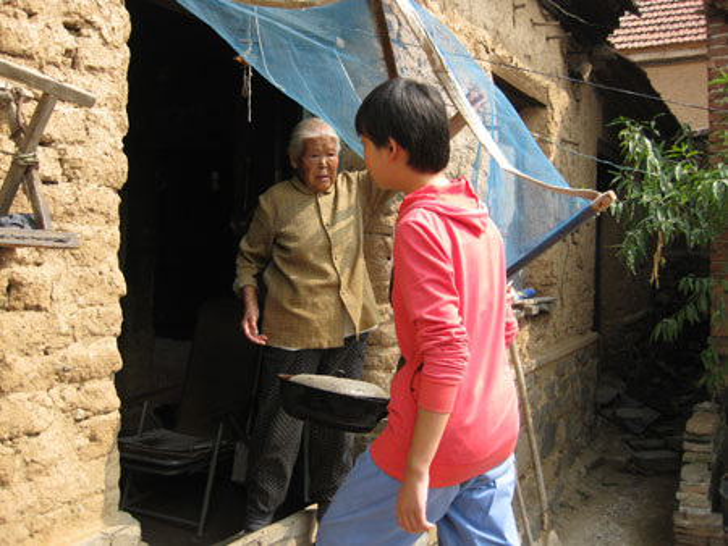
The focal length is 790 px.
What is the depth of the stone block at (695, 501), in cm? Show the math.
Edges: (675, 498), (711, 502)
True size ≈ 23.5 cm
Apparent size = √((711 - 675)² + (502 - 498)²) = 36 px
Depth = focal length × true size / apparent size = 790 × 23.5 / 36 = 515.7 cm
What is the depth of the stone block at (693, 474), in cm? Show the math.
Edges: (680, 473), (711, 473)
True size ≈ 21.1 cm
Apparent size = 711 - 680 = 31 px
Depth = focal length × true size / apparent size = 790 × 21.1 / 31 = 537.7 cm
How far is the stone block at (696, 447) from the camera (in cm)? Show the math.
Edges: (682, 445), (713, 448)
True size ≈ 22.2 cm
Apparent size = √((713 - 682)² + (448 - 445)²) = 31 px
Depth = focal length × true size / apparent size = 790 × 22.2 / 31 = 565.7 cm
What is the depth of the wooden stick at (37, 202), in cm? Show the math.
Edges: (30, 166), (47, 230)
True size ≈ 17.1 cm
Apparent size = √((47 - 30)² + (230 - 166)²) = 66 px
Depth = focal length × true size / apparent size = 790 × 17.1 / 66 = 204.7 cm
